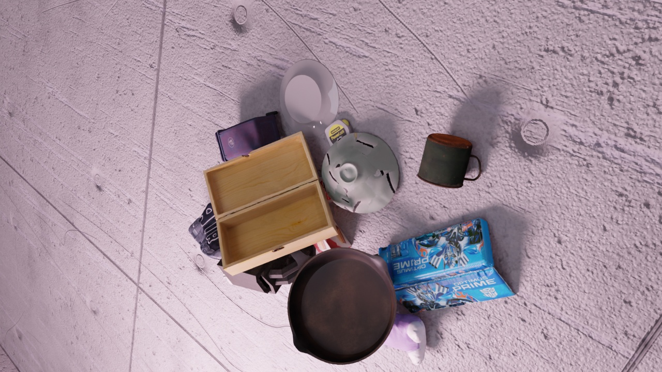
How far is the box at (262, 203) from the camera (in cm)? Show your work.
Edge pixels: (217, 227), (322, 186)
Real size: about 24.6 cm
Size in the image = sqrt((322 - 217)^2 + (227 - 186)^2) = 113 px
Focal length: about 470 px
Distance from the camera = focal length * real size / size in the image = 470 * 24.6 / 113 = 102.3 cm
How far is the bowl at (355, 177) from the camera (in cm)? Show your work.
Edge pixels: (360, 132), (360, 213)
Real size: about 16.8 cm
Size in the image = 213 - 132 = 81 px
Distance from the camera = focal length * real size / size in the image = 470 * 16.8 / 81 = 97.5 cm
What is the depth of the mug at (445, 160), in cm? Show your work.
Edge pixels: (417, 172), (481, 172)
Real size: about 11.7 cm
Size in the image = 481 - 417 = 64 px
Distance from the camera = focal length * real size / size in the image = 470 * 11.7 / 64 = 85.9 cm
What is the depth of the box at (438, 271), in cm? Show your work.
Edge pixels: (394, 287), (493, 257)
Real size: about 20.2 cm
Size in the image = sqrt((493 - 394)^2 + (287 - 257)^2) = 103 px
Distance from the camera = focal length * real size / size in the image = 470 * 20.2 / 103 = 92.2 cm
